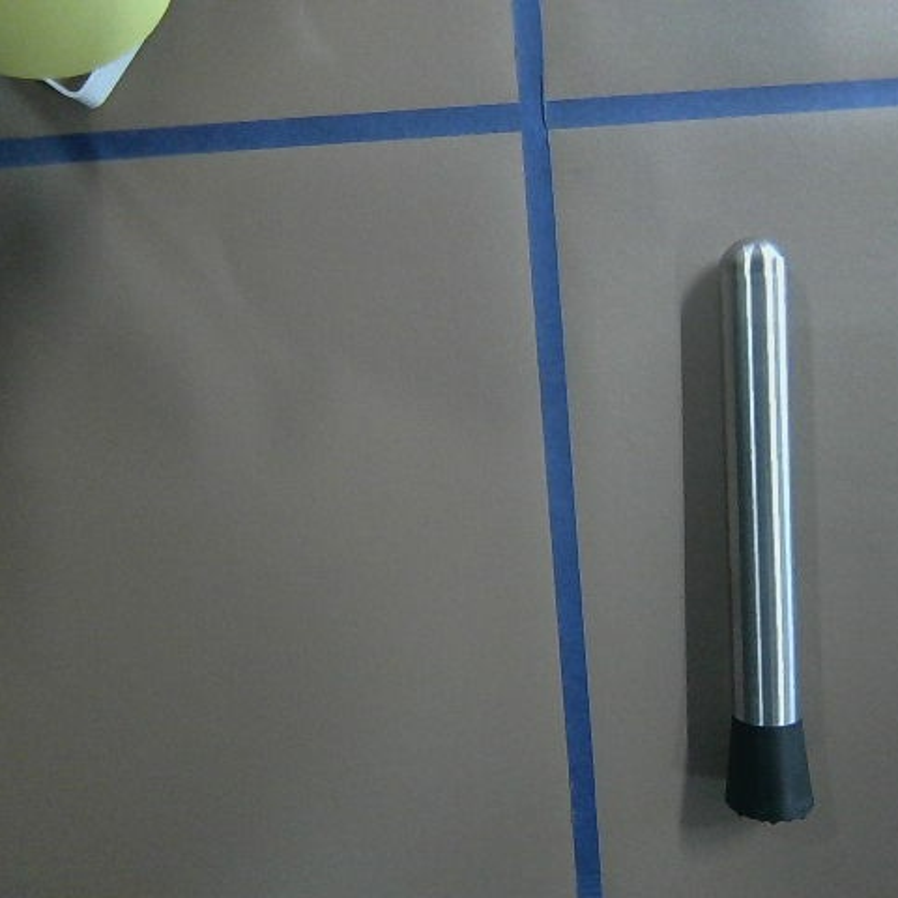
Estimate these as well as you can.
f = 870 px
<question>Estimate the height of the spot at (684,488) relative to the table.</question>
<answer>It's 0 millimetres up.</answer>
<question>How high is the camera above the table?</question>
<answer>The camera is at 322 millimetres.</answer>
